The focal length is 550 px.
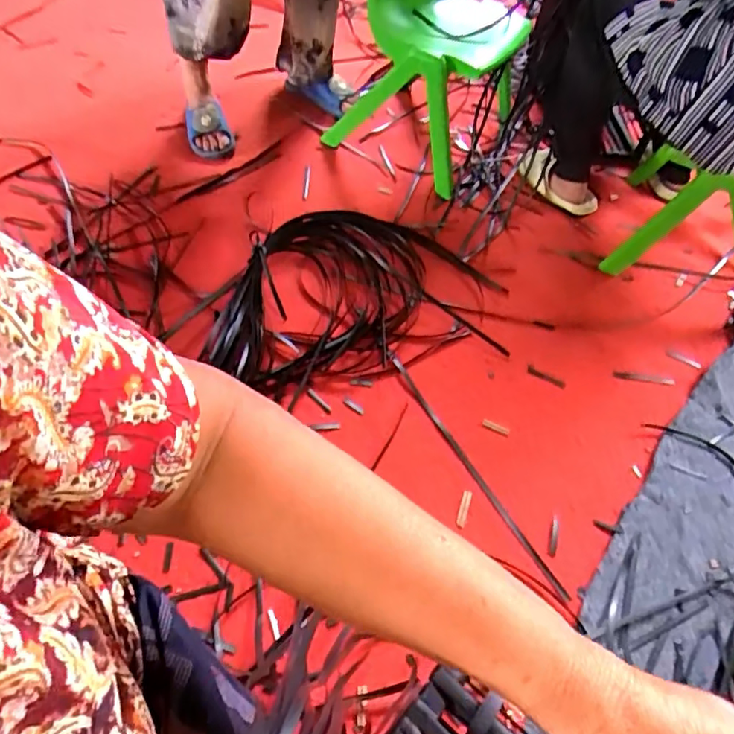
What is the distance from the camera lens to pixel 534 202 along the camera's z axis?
1222 millimetres

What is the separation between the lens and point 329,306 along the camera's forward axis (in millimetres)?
1006

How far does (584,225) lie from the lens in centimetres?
118.3

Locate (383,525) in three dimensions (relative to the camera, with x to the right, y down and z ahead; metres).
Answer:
(0.008, 0.077, 0.267)

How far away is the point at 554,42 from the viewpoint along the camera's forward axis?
1.276 m

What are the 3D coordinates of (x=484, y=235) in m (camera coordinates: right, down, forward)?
(0.245, -0.274, 1.150)

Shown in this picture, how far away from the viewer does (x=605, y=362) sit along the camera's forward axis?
980 mm

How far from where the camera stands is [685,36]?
86.0 centimetres

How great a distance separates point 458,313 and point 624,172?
0.637 m

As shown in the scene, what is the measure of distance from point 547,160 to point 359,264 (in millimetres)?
531

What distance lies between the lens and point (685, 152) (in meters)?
0.926

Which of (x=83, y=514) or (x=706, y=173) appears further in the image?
(x=706, y=173)

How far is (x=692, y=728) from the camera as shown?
0.226m

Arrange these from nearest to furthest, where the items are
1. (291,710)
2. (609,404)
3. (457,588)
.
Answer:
(457,588)
(291,710)
(609,404)

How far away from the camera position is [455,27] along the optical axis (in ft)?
3.986

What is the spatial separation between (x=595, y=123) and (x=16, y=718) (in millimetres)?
1277

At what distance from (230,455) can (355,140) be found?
115.7 centimetres

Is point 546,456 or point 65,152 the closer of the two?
point 546,456

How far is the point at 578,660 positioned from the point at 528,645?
2.3cm

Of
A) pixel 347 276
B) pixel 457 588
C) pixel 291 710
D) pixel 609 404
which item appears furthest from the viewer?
pixel 347 276

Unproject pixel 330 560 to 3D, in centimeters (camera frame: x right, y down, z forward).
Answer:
(-1.7, 9.4, 26.6)

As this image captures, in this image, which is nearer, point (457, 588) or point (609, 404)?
point (457, 588)

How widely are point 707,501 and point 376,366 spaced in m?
0.555
